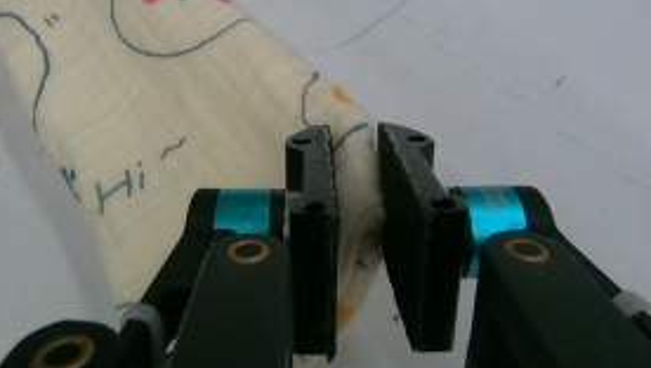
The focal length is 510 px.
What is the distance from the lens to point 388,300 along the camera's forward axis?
0.433ft

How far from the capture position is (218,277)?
0.209 ft

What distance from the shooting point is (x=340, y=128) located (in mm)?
110

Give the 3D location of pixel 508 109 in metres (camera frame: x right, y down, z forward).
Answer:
(0.052, -0.021, 0.148)

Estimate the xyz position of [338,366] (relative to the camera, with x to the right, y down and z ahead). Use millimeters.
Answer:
(3, 44, 128)

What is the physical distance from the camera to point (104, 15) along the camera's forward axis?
0.522 feet

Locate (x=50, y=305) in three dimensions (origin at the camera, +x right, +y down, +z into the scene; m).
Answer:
(-0.079, 0.035, 0.145)

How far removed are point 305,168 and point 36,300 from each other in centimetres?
10.8

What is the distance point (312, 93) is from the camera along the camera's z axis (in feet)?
0.39

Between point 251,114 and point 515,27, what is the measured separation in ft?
0.30

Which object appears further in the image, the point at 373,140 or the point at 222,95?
the point at 222,95

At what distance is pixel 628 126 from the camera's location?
0.14m

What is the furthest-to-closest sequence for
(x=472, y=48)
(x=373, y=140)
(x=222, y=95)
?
1. (x=472, y=48)
2. (x=222, y=95)
3. (x=373, y=140)

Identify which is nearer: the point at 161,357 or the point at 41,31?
the point at 161,357

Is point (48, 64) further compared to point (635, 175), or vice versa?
point (48, 64)

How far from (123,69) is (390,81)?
0.08m

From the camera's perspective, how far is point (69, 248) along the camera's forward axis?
152mm

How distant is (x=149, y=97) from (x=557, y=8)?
127 mm

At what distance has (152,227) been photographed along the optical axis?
0.440 ft

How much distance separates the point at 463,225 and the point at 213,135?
0.08 m

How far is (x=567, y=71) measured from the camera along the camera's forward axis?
0.15m

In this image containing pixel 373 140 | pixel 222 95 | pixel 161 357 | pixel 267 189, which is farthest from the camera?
pixel 222 95
